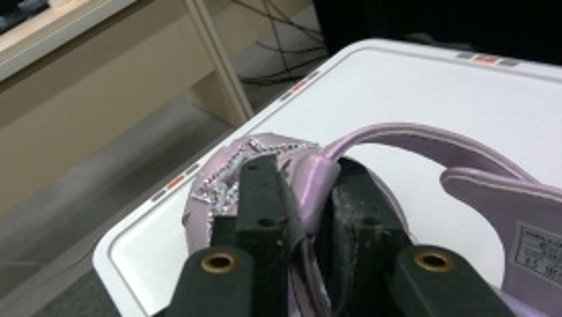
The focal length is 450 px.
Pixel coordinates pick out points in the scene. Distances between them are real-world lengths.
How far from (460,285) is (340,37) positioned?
1544mm

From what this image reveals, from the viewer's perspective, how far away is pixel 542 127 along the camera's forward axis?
21.2cm

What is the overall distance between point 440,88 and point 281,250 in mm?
211

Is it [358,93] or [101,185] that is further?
[101,185]

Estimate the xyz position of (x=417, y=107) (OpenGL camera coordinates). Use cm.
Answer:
(7.7, 2.9, -25.5)

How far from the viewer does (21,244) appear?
6.079ft

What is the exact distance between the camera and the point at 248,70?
2.237 meters

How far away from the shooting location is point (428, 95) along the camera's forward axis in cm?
26.1

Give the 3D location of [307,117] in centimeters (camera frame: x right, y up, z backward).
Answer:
(1.7, 2.6, -28.5)

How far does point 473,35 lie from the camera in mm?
1195

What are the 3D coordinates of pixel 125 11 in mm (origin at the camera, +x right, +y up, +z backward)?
(-499, 471, -1400)

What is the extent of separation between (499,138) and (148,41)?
1443mm

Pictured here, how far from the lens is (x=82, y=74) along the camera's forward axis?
1.384 metres

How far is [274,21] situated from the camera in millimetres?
1800

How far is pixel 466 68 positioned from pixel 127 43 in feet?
4.499

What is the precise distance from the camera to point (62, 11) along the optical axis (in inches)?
52.81

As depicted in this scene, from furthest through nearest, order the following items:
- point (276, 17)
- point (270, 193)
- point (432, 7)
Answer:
point (276, 17)
point (432, 7)
point (270, 193)

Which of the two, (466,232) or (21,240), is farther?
(21,240)

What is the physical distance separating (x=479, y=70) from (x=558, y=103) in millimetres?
51

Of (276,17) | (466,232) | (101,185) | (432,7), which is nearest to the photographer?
(466,232)

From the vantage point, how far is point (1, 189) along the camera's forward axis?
1353 millimetres

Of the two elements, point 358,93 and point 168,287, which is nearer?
point 168,287

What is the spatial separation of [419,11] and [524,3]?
32.6 cm
